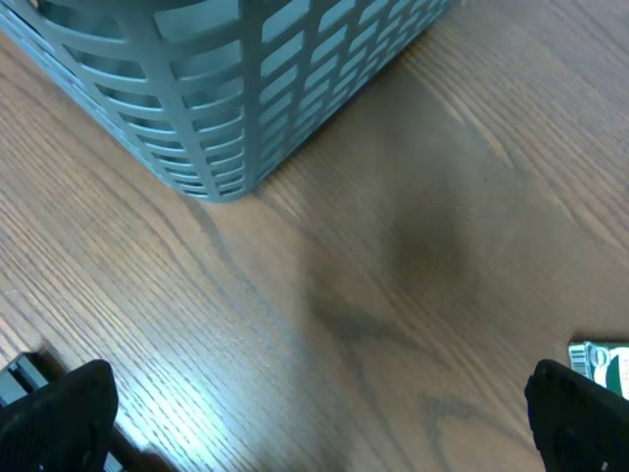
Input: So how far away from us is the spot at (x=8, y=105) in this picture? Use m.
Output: I'd say 0.356 metres.
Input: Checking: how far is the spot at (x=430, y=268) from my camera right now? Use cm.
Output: Roughly 35.6 centimetres.
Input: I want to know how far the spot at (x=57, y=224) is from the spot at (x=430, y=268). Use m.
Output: 0.302 metres
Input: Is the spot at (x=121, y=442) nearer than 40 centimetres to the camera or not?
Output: yep
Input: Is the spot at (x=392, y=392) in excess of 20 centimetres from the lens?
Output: yep
